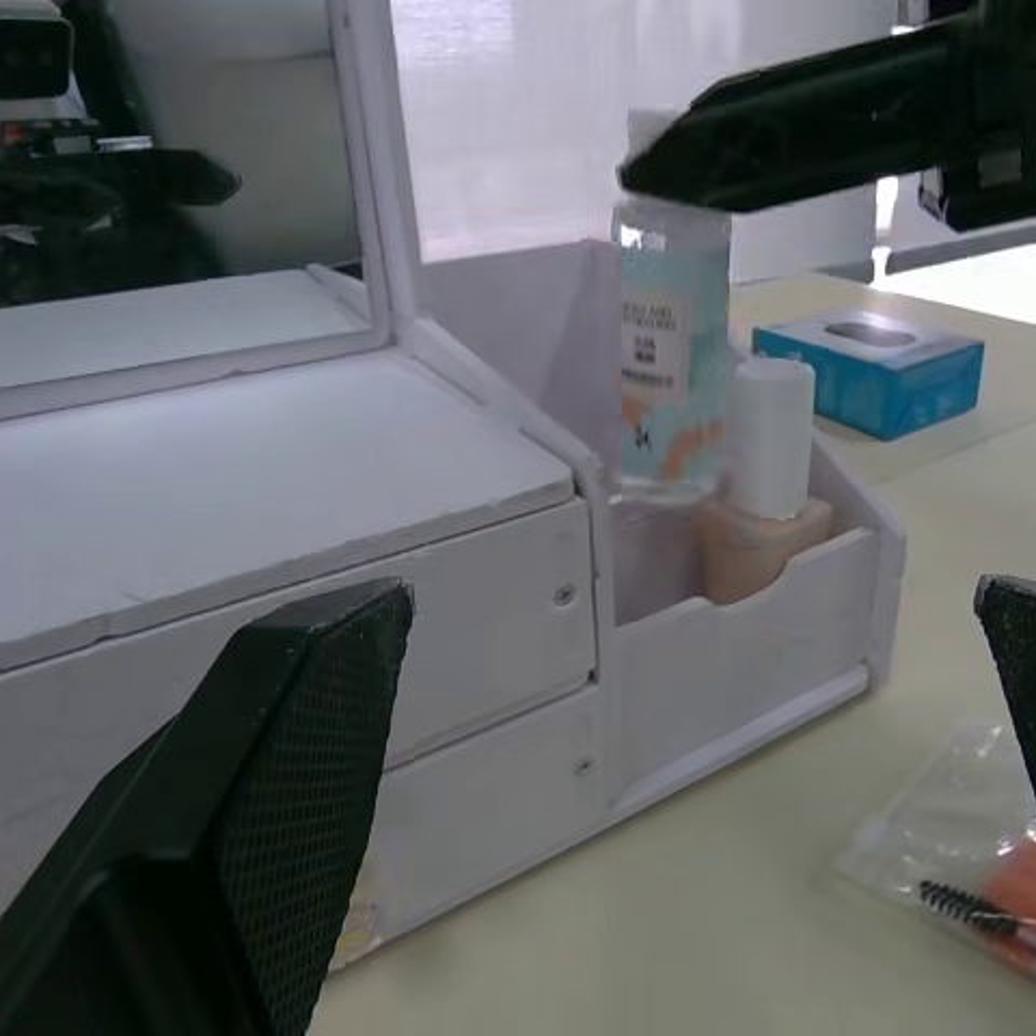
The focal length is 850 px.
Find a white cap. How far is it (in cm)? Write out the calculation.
Position in the image: (773, 389)
Opposite edges: (764, 516), (774, 359)
Size in pixels = sqrt((774 - 764)**2 + (516 - 359)**2) = 157 px
Actual size ~ 4.9 cm
Distance = focal length * actual size / size in pixels = 850 * 4.9 / 157 = 26.5 cm
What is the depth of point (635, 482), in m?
0.253
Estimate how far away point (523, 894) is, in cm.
23.3
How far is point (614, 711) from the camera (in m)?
0.229
